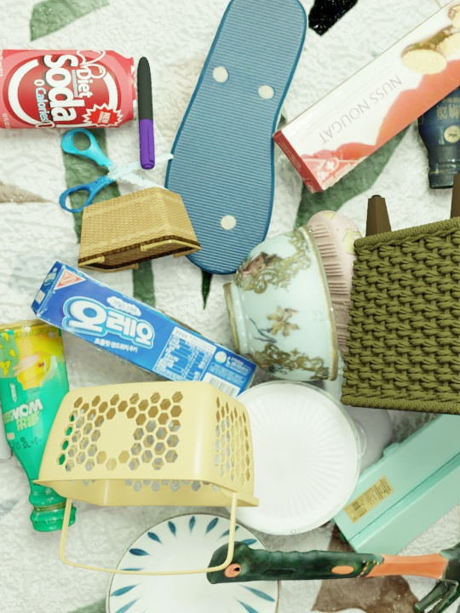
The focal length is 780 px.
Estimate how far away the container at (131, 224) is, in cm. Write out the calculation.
Edge pixels: (78, 261), (195, 234)
Physical span ≈ 12.0 cm
Apparent span = √((195 − 78)² + (261 − 234)²) = 120 px
Depth = focal length × physical span / apparent span = 780 × 12.0 / 120 = 78.0 cm
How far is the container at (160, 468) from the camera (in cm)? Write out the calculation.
Edge pixels: (36, 480), (254, 480)
Physical span ≈ 20.5 cm
Apparent span = 254 − 36 = 218 px
Depth = focal length × physical span / apparent span = 780 × 20.5 / 218 = 73.3 cm
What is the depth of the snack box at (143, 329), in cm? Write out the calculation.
Edge pixels: (40, 285), (249, 386)
Physical span ≈ 23.2 cm
Apparent span = √((249 − 40)² + (386 − 285)²) = 232 px
Depth = focal length × physical span / apparent span = 780 × 23.2 / 232 = 78.0 cm
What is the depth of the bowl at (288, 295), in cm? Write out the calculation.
Edge pixels: (273, 236), (305, 381)
Physical span ≈ 14.9 cm
Apparent span = √((305 − 273)² + (381 − 236)²) = 148 px
Depth = focal length × physical span / apparent span = 780 × 14.9 / 148 = 78.5 cm
